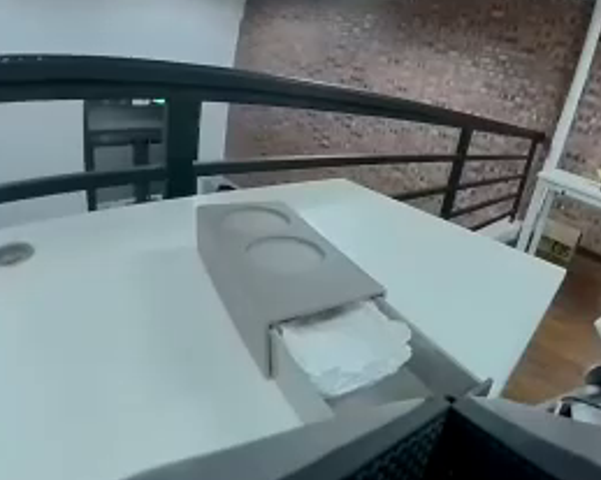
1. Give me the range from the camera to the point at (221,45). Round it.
around 5.2 m
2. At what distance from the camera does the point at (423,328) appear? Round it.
around 0.4 m
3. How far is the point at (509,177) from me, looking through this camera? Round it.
around 2.4 m
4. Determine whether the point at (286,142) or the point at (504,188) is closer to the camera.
the point at (504,188)
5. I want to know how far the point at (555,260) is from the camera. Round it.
around 2.4 m
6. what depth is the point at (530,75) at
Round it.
around 2.5 m
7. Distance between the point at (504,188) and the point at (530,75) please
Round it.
around 1.1 m
